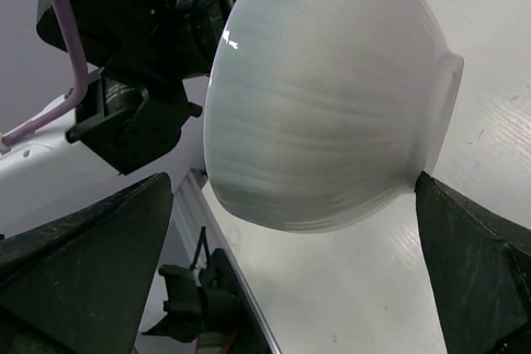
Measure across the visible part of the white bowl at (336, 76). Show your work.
Actual size ≈ 8.1 cm
Edge pixels: (215, 58), (447, 125)
Apparent size = √((447 − 215)² + (125 − 58)²) = 241 px
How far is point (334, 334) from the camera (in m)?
0.529
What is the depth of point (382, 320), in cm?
48.9
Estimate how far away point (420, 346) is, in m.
0.450
